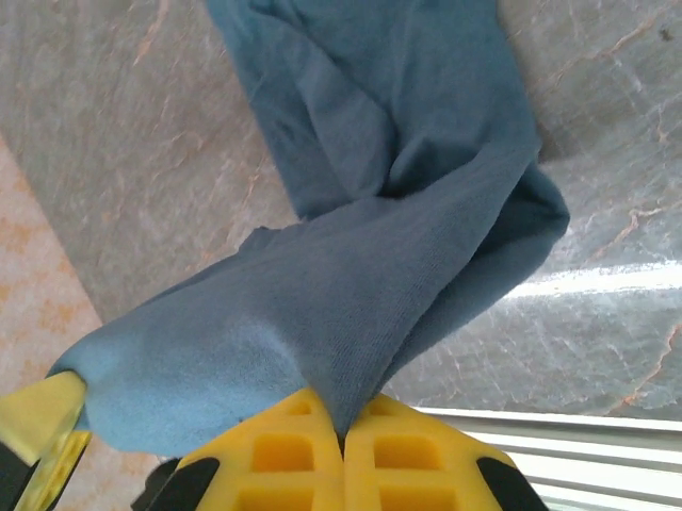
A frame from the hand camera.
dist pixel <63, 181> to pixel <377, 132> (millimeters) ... 489
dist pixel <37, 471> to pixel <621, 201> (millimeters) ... 319
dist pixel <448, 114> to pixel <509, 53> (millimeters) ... 45
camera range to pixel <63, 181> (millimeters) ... 554
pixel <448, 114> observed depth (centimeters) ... 25.1
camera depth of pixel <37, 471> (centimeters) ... 17.8
